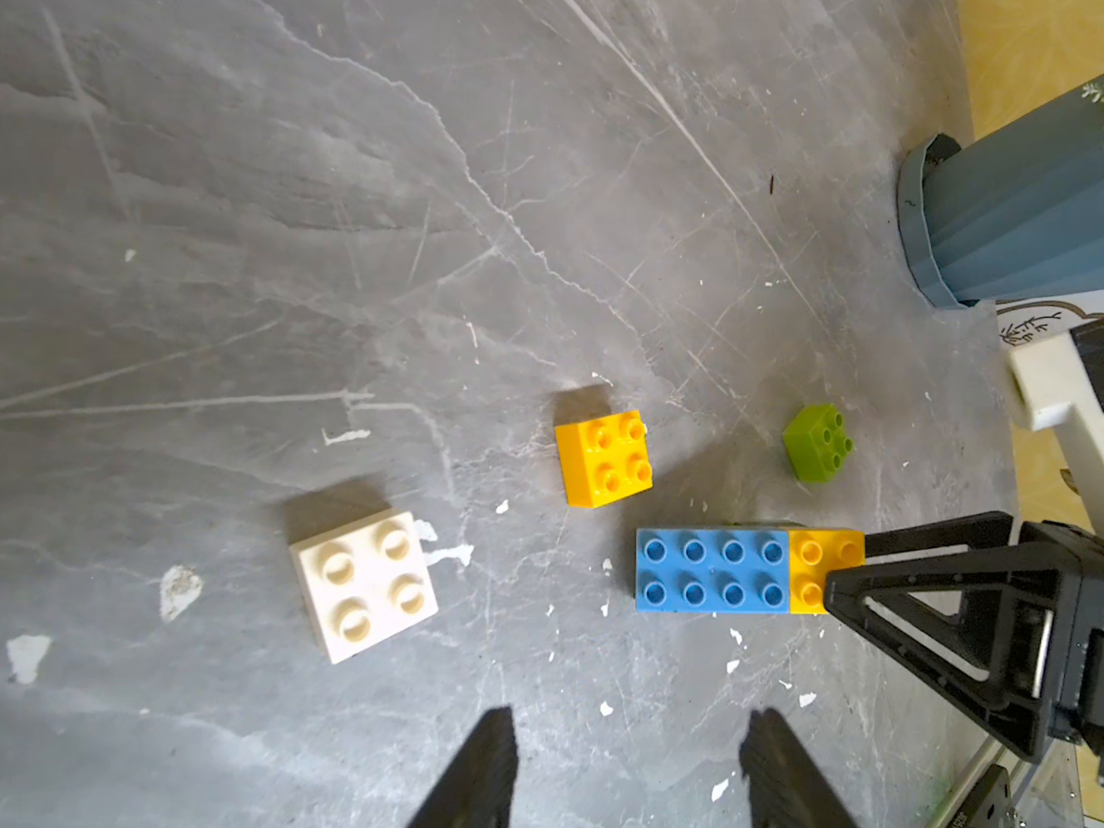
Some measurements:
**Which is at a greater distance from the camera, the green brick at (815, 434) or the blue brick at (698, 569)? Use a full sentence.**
Measured from the camera, the farther of the green brick at (815, 434) and the blue brick at (698, 569) is the green brick.

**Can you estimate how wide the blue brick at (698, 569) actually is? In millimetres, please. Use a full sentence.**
To fit around the blue brick at (698, 569), the fingers should spread 33 millimetres.

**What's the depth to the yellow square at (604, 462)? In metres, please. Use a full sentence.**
Measured from the camera, the yellow square at (604, 462) is 0.218 metres away.

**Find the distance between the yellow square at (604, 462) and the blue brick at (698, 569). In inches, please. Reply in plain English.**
Straight-line distance, the yellow square at (604, 462) to the blue brick at (698, 569): 2.3 inches.

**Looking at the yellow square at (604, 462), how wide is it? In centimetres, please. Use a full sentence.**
The yellow square at (604, 462) is roughly 3.5 centimetres across.

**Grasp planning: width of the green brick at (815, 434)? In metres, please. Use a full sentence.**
Measured across, the green brick at (815, 434) comes to 0.036 metres.

